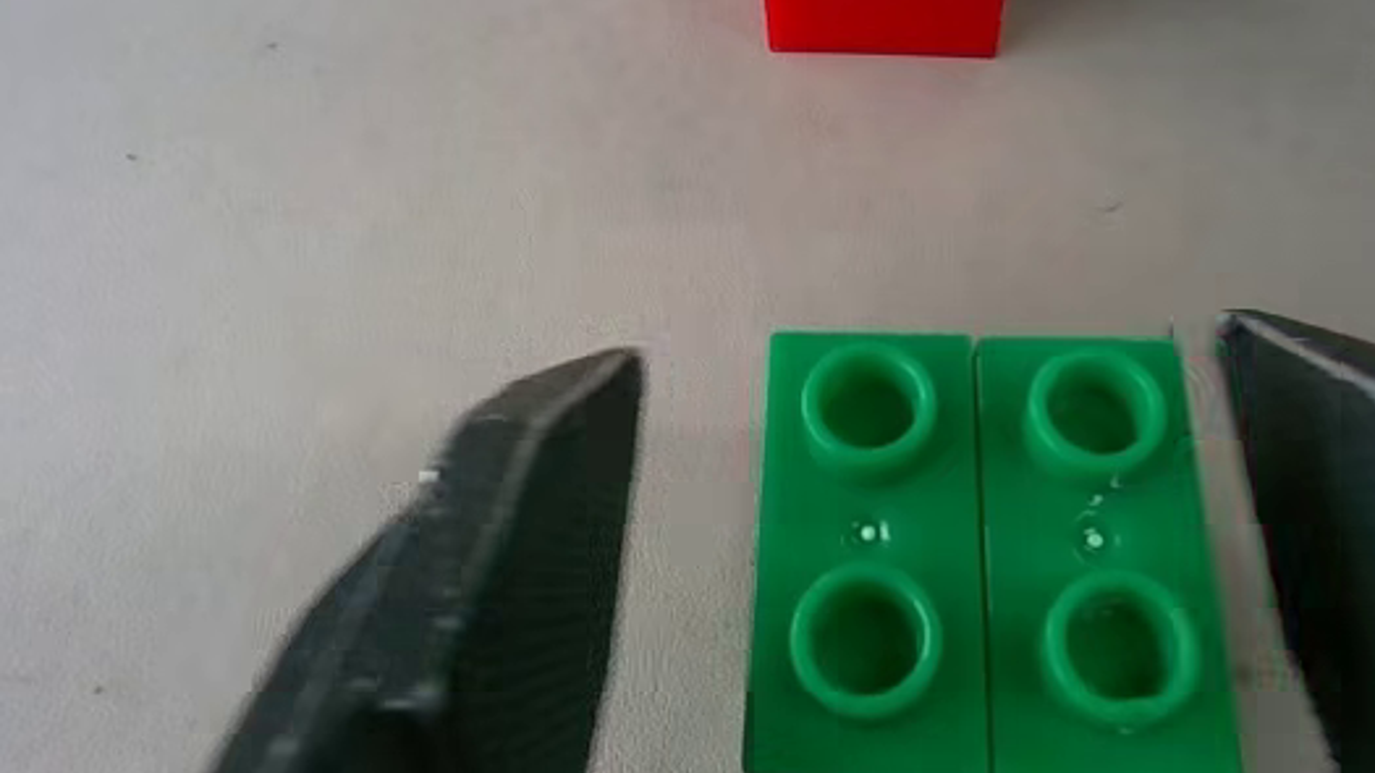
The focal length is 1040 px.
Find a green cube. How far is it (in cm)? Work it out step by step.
Pixel: (865, 693)
Edges: (758, 573), (980, 573)
Apparent span = 980 - 758 = 222 px
Real span: about 1.8 cm
Distance = focal length * real span / apparent span = 1040 * 1.8 / 222 = 8.4 cm
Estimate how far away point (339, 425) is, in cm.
12.4
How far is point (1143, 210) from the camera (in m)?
0.135
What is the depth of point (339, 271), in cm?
13.4
